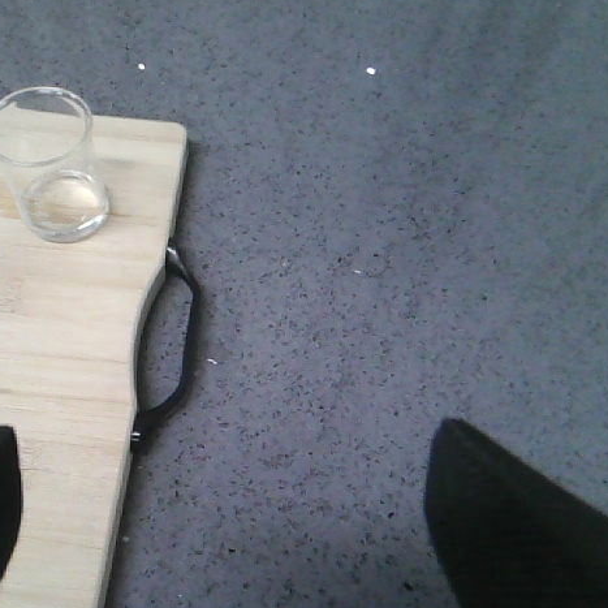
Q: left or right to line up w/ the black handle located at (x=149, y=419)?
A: left
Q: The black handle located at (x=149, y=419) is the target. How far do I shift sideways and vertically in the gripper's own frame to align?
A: left: 0.036 metres and down: 0.079 metres
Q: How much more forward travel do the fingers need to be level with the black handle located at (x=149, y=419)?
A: 0.146 metres
